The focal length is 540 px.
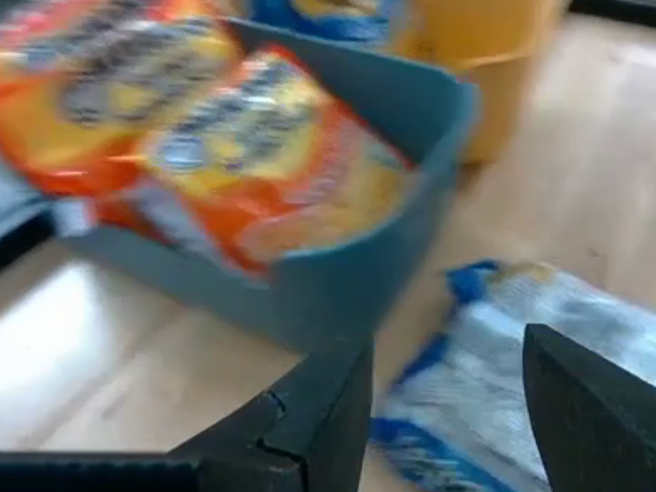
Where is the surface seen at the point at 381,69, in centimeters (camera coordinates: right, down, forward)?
(2.8, -9.1, 27.9)

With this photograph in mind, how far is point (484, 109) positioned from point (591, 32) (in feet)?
0.904

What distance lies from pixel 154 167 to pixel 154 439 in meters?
0.105

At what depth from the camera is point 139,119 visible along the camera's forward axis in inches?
9.54

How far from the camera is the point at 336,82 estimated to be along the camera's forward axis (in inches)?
11.69

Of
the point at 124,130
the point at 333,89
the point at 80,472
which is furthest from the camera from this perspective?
the point at 333,89

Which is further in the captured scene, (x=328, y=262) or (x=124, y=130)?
(x=124, y=130)

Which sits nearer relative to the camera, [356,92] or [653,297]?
[653,297]

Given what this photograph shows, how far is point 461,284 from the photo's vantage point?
0.237 meters

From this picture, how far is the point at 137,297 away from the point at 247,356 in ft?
0.224

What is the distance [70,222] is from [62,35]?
8.2 cm

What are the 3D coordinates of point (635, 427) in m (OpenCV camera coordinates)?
(0.037, 0.022, 0.060)

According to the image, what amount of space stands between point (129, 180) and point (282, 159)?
6.1 centimetres

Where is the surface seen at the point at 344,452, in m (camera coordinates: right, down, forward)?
(0.002, 0.029, 0.074)

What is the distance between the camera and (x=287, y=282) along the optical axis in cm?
19.8

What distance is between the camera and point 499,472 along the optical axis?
6.77 inches

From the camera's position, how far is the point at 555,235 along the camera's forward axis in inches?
11.31

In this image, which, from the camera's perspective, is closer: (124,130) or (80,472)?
(80,472)

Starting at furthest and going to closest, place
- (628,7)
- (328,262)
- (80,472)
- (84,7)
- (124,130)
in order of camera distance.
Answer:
1. (628,7)
2. (84,7)
3. (124,130)
4. (328,262)
5. (80,472)

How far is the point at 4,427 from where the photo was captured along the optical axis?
23.0cm

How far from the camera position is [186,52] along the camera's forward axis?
0.262 m

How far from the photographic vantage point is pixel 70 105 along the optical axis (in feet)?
0.745

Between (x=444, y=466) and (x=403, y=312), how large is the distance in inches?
3.43
